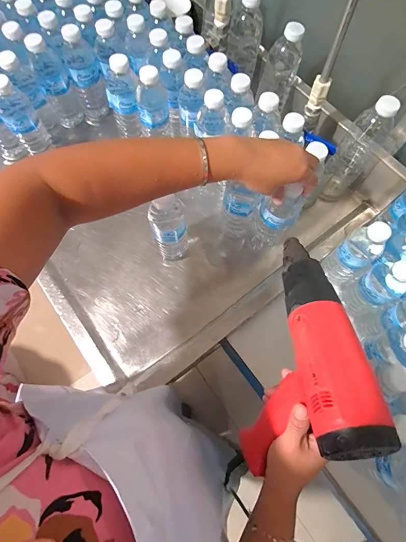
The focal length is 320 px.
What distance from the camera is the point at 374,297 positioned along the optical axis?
50.7 centimetres

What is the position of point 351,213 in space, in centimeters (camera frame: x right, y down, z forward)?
(29.7, -11.6, 64.4)

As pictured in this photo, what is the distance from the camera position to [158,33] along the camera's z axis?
0.561m

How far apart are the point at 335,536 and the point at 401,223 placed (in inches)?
46.62

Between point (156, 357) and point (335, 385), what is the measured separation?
296 mm

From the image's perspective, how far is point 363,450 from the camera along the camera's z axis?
11.38 inches

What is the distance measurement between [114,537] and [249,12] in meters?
0.740

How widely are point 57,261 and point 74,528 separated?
1.521ft

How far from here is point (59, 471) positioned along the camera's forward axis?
0.212m

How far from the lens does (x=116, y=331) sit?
53.5 centimetres

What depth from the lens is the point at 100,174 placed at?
294 millimetres

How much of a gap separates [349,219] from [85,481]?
1.996 ft

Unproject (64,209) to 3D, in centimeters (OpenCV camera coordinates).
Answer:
(-12.9, -5.7, 29.4)

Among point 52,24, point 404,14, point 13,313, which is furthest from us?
point 52,24

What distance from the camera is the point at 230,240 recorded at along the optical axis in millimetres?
614

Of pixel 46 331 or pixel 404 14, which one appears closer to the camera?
pixel 404 14

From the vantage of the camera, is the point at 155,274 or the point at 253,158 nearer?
the point at 253,158

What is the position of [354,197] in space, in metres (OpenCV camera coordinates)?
(0.311, -0.152, 0.662)

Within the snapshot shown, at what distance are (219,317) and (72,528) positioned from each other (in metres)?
0.389

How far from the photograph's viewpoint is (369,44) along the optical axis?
1.808 ft

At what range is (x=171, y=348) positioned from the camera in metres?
0.525

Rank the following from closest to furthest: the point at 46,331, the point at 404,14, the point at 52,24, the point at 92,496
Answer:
the point at 92,496 < the point at 404,14 < the point at 52,24 < the point at 46,331

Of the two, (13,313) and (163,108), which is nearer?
(13,313)
